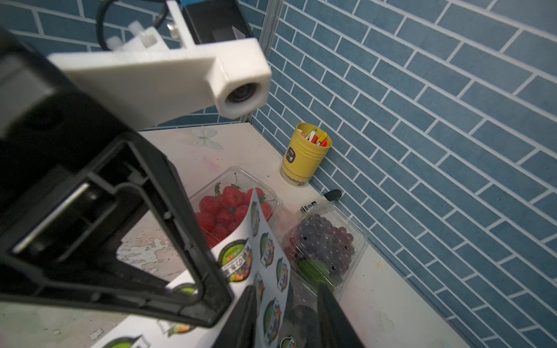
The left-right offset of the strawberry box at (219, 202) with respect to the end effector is 5.3 inches left.
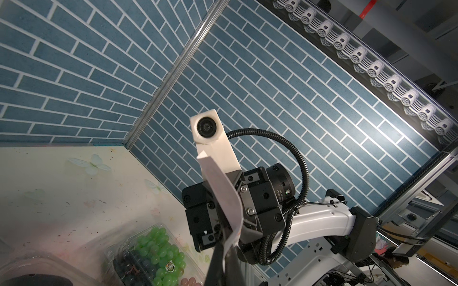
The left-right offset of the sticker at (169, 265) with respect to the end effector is 4.5 inches left.
